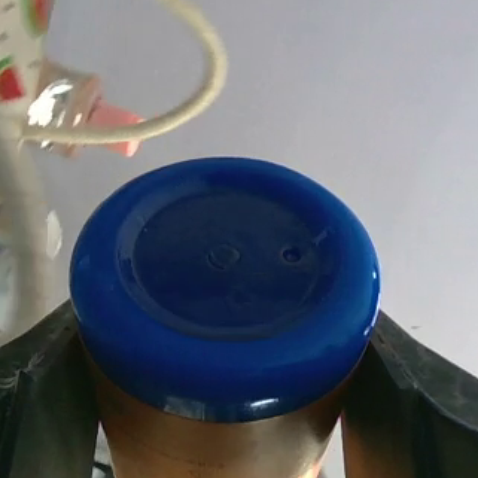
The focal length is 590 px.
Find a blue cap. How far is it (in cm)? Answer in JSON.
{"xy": [224, 276], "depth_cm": 10.5}
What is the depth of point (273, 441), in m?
0.103
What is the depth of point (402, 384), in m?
0.084
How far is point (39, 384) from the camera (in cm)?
8.5
